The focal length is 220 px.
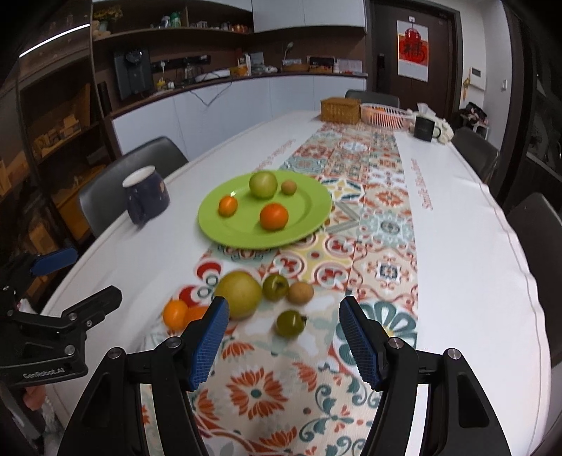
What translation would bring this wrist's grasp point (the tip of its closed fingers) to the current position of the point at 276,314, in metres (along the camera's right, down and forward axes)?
(-0.009, 0.042, 0.095)

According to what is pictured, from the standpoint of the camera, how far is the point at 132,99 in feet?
3.018

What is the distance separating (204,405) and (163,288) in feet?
0.534

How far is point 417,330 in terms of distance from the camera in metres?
0.191

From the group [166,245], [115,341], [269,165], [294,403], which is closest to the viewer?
[294,403]

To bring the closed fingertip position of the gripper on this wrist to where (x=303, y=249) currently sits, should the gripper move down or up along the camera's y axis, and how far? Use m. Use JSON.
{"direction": "up", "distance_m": 0.025}

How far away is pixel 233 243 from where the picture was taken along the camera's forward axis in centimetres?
27.8

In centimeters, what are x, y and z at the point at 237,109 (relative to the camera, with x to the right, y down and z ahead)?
(-34.7, -98.8, 138.3)

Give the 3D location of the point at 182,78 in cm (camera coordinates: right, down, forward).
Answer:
(-79.0, -126.5, 118.5)

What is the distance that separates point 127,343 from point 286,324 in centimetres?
20.1

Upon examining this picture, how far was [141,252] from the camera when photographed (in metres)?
0.309

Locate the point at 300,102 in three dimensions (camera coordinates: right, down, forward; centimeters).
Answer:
(15.4, -128.9, 171.3)

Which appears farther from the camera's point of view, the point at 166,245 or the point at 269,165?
the point at 269,165

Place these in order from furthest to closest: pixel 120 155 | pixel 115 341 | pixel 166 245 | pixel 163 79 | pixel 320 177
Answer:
pixel 163 79
pixel 120 155
pixel 320 177
pixel 166 245
pixel 115 341

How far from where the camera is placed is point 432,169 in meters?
0.475

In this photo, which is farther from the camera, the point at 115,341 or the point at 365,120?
the point at 365,120

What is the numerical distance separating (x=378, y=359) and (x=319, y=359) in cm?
13.7

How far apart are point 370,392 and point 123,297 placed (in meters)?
0.330

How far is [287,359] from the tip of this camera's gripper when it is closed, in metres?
0.097

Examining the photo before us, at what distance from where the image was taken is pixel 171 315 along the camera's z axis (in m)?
0.197

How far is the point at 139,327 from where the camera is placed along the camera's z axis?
211 millimetres

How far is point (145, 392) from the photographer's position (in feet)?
0.499

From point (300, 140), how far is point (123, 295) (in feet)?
2.044

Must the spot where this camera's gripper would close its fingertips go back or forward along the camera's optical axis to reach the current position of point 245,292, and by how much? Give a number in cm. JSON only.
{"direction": "forward", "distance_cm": 7.3}

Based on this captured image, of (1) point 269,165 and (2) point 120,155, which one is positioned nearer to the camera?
(1) point 269,165

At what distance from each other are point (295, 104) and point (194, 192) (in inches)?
70.26

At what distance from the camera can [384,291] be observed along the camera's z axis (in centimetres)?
23.3
